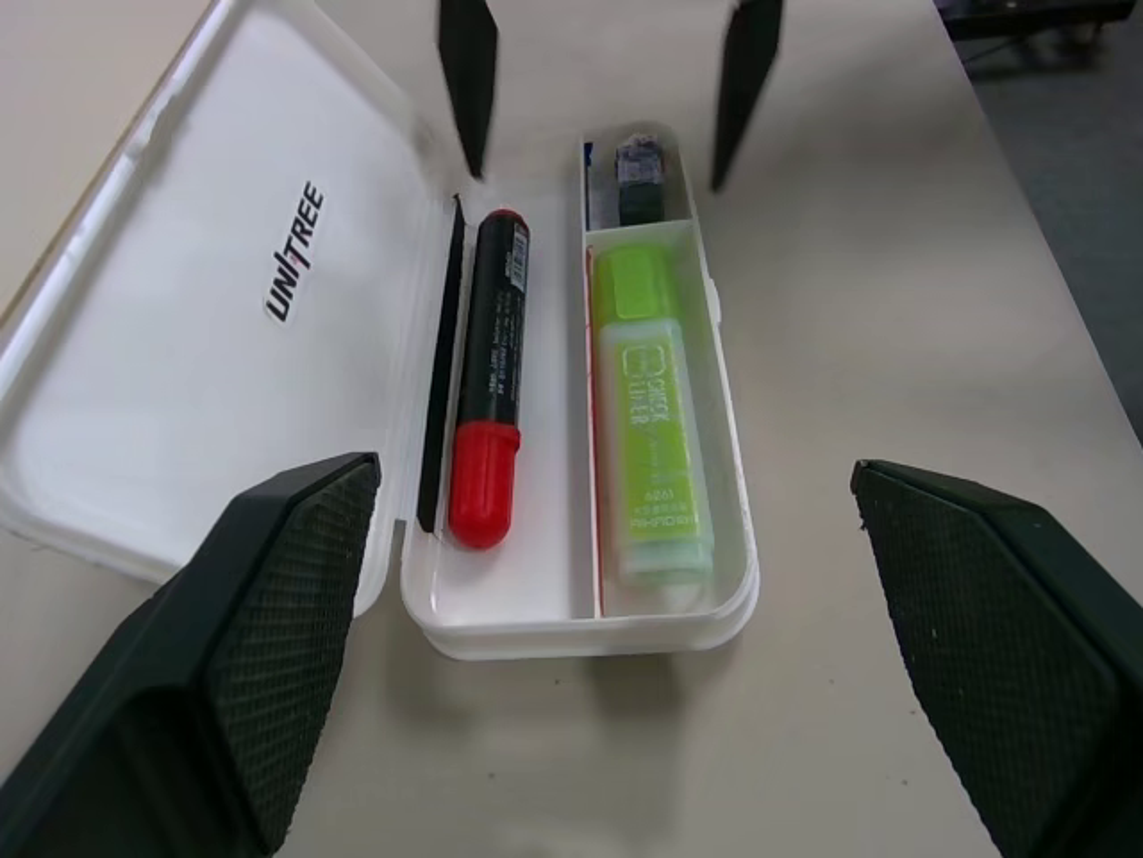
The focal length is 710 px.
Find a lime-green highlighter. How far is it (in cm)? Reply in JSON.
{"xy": [652, 483], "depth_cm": 17.3}
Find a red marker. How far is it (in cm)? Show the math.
Location: (486, 445)
Edge pixels: (463, 376), (518, 382)
Apparent size = √((518 − 463)² + (382 − 376)²) = 55 px
Physical size ≈ 1.5 cm
Distance = focal length × physical size ÷ apparent size = 710 × 1.5 ÷ 55 = 19.4 cm
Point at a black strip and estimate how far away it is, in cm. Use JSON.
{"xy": [447, 335], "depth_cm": 21.3}
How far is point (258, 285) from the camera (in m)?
0.165
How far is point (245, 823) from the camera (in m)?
0.064
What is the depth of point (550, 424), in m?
0.201
